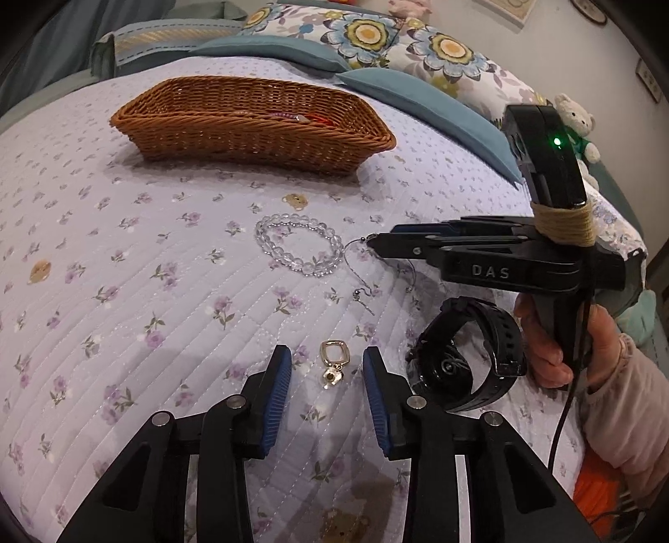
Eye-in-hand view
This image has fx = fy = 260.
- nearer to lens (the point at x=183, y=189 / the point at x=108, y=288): The point at x=108, y=288
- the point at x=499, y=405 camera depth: 13.6 cm
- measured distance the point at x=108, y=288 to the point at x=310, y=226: 15.0 cm
